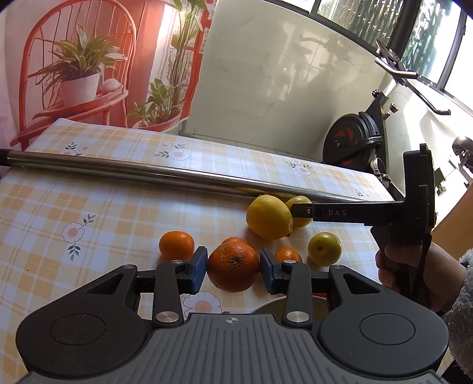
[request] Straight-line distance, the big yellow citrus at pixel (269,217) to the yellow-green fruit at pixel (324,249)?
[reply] 9 cm
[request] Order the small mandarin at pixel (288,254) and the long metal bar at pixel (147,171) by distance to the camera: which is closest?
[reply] the small mandarin
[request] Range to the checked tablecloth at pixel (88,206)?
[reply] 25 cm
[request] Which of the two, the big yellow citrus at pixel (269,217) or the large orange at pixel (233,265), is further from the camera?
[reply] the big yellow citrus
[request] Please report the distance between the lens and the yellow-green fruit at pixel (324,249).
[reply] 26 cm
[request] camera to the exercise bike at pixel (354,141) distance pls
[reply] 112 cm
